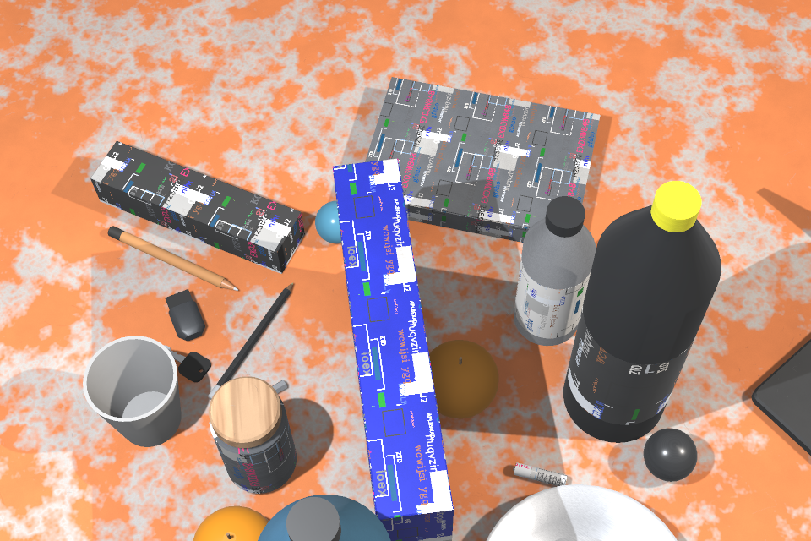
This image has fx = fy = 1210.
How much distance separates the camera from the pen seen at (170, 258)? 111.7 cm
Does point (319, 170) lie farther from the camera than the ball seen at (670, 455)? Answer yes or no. Yes
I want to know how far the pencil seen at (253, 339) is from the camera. 107.7 cm
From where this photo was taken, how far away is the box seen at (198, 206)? 110.8 cm
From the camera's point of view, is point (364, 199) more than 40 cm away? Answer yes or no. Yes
